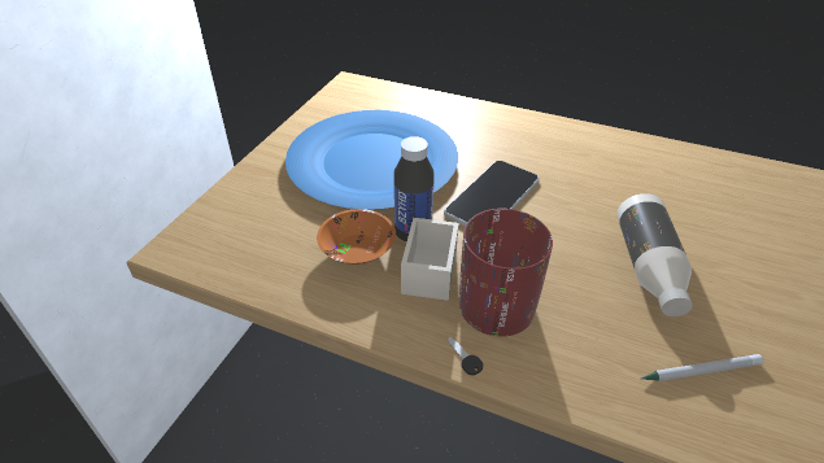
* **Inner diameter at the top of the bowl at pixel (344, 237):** 86 millimeters
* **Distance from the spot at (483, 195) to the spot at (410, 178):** 155 millimeters
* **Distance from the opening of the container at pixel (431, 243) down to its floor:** 41 millimeters
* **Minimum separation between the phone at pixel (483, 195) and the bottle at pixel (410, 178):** 25 millimeters
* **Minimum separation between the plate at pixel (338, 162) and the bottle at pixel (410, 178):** 10 millimeters
